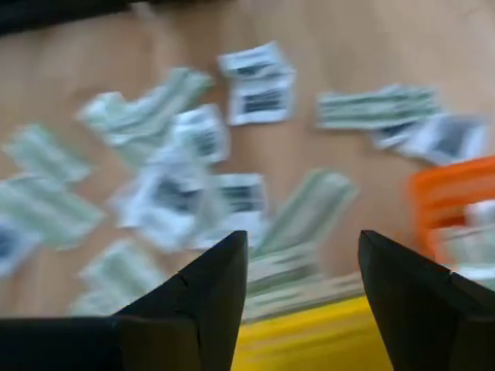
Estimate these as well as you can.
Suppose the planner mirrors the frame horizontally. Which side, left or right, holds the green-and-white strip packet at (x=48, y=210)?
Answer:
right
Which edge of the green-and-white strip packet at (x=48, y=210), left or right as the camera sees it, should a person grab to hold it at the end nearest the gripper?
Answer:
right
